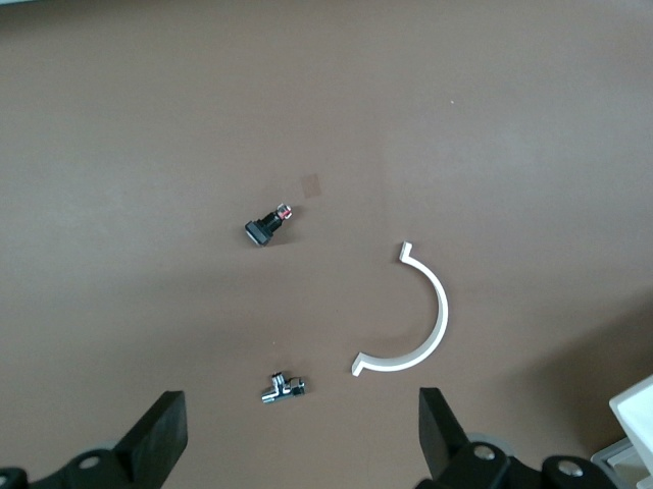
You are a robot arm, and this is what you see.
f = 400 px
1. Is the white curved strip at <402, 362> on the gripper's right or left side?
right
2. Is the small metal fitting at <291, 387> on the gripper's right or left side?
left
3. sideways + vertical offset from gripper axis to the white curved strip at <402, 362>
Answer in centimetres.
right: 10.8, down: 12.4
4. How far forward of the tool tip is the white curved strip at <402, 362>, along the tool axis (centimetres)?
36.2
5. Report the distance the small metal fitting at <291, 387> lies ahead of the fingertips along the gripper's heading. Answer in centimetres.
36.1
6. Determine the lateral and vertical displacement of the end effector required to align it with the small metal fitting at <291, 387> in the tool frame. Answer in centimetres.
left: 4.3, down: 16.0
